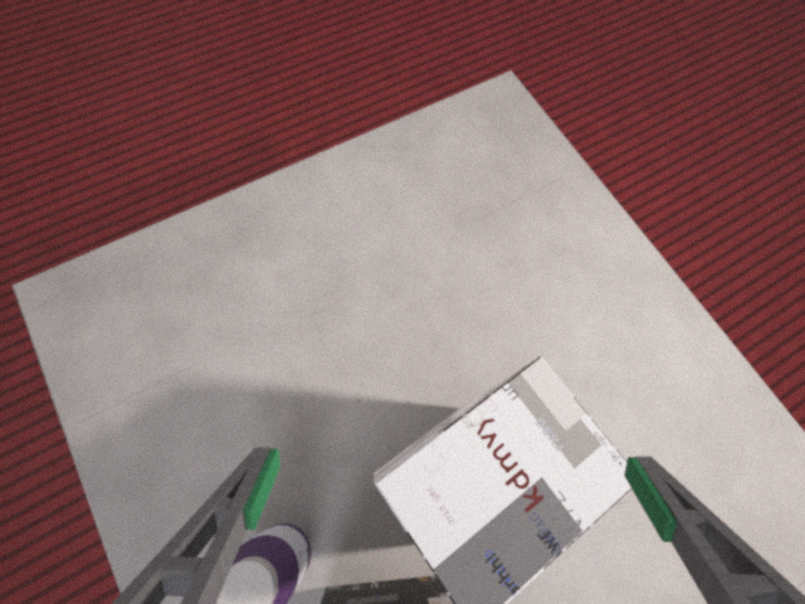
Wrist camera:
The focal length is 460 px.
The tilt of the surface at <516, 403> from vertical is 90°.
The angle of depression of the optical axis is 70°.
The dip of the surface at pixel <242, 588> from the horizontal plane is 0°.
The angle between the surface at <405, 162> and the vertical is 90°.
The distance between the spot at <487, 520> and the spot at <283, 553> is 160 mm.
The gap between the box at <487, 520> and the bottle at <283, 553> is 67 mm.
